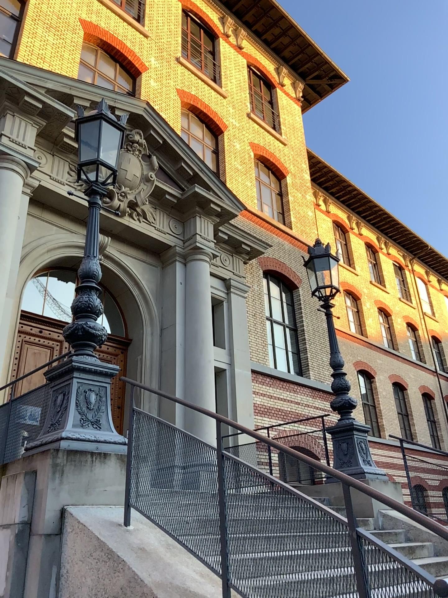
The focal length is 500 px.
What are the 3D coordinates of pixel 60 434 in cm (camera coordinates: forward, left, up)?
(381, 125, -109)

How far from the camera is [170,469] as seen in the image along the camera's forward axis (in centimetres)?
322

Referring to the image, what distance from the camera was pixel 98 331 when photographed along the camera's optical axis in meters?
4.51

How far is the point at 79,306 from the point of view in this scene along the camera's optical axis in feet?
15.3

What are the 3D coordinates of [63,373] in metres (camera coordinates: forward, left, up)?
(4.41, 1.42, -0.72)

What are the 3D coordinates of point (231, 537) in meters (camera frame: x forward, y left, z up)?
(2.66, -0.04, -1.31)

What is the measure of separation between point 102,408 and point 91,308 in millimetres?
973

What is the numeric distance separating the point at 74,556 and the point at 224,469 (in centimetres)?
122

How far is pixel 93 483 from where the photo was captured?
365 cm

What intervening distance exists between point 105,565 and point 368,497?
1.81 meters

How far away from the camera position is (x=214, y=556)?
2719mm

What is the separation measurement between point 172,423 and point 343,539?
1549mm

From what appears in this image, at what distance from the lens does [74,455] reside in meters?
3.67

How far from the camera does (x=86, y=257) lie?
477cm

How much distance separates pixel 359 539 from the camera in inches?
76.1

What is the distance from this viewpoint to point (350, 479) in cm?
201
